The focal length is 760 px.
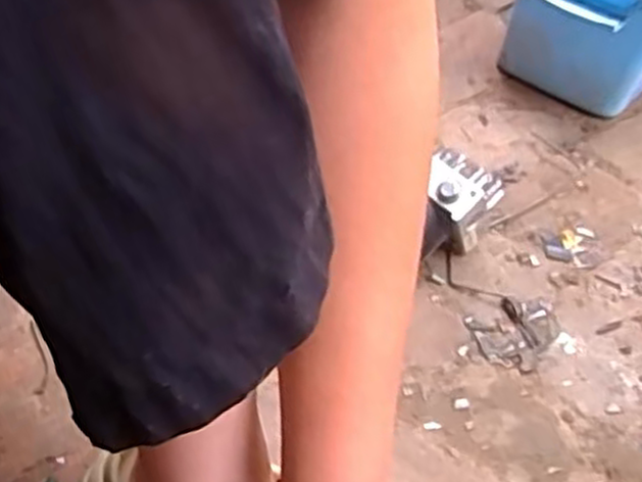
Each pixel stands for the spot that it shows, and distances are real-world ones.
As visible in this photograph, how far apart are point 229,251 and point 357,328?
10.3 centimetres

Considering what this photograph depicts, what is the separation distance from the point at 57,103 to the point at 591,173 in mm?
755

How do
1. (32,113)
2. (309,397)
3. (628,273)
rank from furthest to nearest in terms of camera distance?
(628,273) → (309,397) → (32,113)

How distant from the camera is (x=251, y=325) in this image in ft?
0.73

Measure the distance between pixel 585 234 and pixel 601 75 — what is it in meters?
0.20

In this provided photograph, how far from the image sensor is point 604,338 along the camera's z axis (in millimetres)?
696

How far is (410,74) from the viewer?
0.29 metres

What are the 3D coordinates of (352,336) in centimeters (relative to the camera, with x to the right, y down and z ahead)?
(1.0, 3.7, 29.6)

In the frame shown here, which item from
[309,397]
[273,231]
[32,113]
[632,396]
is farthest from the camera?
[632,396]

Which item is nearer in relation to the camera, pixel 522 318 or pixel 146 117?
pixel 146 117

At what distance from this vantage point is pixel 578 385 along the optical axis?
657mm

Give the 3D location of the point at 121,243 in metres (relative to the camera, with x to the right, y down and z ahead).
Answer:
(-0.055, 0.001, 0.203)

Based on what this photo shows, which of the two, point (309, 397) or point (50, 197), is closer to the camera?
point (50, 197)

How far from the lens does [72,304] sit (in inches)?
8.41

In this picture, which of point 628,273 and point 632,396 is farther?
point 628,273

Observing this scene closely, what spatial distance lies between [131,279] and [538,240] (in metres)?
0.63

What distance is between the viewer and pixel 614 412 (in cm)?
64.0

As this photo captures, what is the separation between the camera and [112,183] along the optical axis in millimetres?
195

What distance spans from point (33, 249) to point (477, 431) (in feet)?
1.54

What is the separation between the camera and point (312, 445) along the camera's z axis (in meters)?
0.30

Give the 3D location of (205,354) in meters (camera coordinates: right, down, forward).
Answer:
(-0.035, 0.034, 0.223)

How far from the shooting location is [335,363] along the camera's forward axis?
29.6cm

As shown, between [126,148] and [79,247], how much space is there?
35mm
